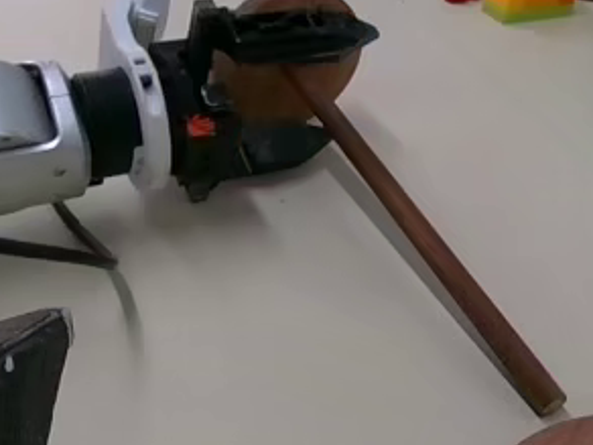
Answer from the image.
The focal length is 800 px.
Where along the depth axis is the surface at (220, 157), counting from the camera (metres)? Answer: 0.375 m
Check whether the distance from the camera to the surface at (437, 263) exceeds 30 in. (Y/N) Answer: N
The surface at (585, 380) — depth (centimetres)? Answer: 31.2 cm
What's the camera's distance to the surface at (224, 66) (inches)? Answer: 15.1 in
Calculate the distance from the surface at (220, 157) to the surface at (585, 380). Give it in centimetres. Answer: 18.5 cm
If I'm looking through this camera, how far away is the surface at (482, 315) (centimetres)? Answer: 31.8 cm
